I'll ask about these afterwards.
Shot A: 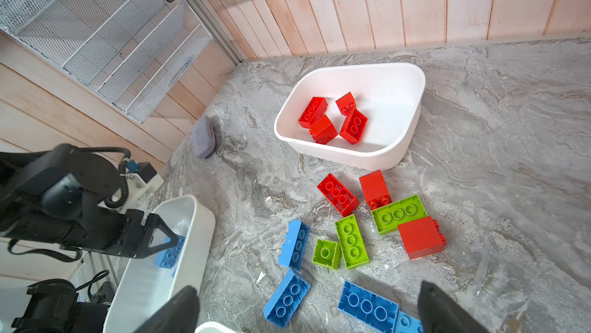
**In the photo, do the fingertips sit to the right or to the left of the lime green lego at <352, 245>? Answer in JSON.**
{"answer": "left"}

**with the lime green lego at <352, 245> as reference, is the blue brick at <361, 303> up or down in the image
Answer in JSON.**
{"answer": "down"}

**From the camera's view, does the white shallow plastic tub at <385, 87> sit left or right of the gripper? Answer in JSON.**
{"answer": "right"}

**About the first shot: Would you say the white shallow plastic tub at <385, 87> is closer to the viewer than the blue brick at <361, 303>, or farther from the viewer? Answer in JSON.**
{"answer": "farther"}

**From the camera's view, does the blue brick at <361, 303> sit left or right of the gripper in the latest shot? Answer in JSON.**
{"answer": "right"}

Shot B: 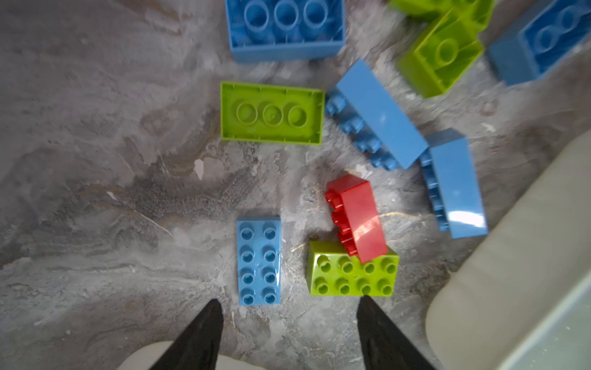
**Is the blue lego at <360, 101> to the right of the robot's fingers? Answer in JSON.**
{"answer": true}

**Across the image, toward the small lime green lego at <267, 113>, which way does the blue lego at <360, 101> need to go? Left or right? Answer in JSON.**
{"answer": "left"}

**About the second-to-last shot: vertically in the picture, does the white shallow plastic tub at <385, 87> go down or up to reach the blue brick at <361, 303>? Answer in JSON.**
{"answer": "down"}

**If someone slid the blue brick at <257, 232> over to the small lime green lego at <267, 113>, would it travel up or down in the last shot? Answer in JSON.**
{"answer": "up"}

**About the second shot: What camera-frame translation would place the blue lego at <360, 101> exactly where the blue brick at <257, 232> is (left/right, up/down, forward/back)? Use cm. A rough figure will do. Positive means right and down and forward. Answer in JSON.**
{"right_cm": -6, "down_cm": 7, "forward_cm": 3}

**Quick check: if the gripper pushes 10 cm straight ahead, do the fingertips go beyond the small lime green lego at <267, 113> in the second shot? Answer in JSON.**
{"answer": true}

